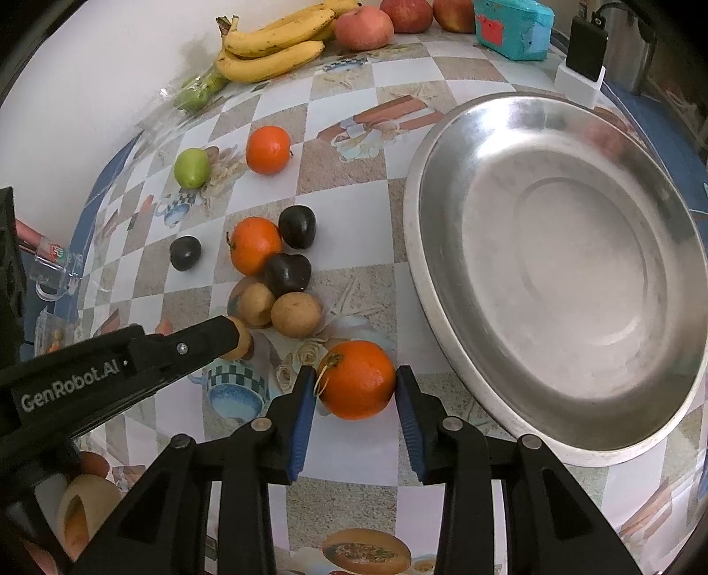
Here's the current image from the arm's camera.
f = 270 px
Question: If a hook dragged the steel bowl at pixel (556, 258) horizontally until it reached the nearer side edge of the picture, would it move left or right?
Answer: Right.

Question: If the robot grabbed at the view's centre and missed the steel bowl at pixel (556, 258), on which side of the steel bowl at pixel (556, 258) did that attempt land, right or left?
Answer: Left.

